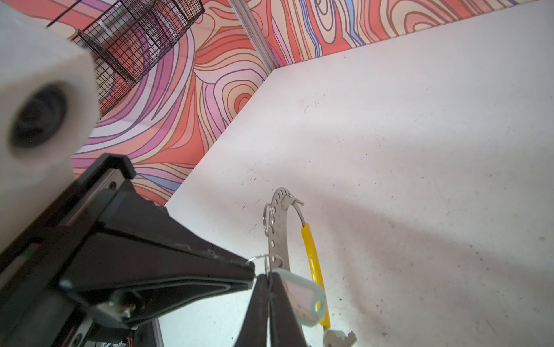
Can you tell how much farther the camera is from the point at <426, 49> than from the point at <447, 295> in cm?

Just about 18.7 centimetres.

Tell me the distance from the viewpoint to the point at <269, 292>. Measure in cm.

Its depth is about 7.8 centimetres.

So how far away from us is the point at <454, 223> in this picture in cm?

Roughly 19.2 centimetres.

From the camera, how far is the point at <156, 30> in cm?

Roughly 52.0 centimetres from the viewpoint.

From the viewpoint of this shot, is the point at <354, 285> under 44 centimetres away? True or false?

true

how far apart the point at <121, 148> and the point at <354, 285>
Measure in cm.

I'd say 64.6 centimetres.

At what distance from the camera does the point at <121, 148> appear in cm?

It's about 56.1 centimetres away.

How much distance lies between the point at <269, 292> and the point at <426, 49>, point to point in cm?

Somewhere around 47.8 centimetres.

